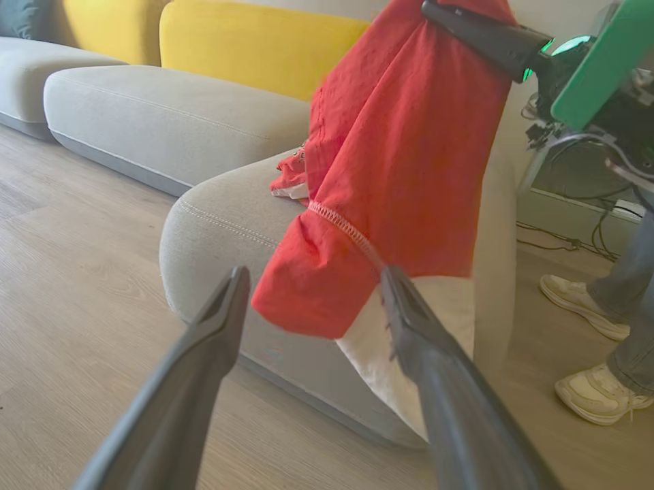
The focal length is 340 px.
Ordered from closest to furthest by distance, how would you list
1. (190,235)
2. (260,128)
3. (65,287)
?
(190,235), (65,287), (260,128)

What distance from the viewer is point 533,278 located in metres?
1.19

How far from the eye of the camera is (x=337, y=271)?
0.19 m

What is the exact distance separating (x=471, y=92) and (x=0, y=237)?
1226 mm

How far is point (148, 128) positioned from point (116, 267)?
1.599 ft

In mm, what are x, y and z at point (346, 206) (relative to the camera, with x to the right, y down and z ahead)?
(11, -23, 197)

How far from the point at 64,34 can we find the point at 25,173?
124.4 centimetres

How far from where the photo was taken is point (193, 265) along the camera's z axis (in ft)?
1.78

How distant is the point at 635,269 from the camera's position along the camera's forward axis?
35.28 inches

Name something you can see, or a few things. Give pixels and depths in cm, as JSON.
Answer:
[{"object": "floor", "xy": [534, 339], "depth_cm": 92.0}]

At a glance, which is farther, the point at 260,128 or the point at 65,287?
the point at 260,128

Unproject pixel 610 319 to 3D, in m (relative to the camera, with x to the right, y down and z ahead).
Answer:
(0.868, 0.229, 1.005)

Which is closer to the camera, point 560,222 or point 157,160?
point 157,160

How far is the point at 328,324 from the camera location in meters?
0.21

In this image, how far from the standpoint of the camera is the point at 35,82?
1.31 metres

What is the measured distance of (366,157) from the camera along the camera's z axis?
0.690 feet

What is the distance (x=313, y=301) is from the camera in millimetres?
199

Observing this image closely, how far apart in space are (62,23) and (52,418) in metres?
2.32
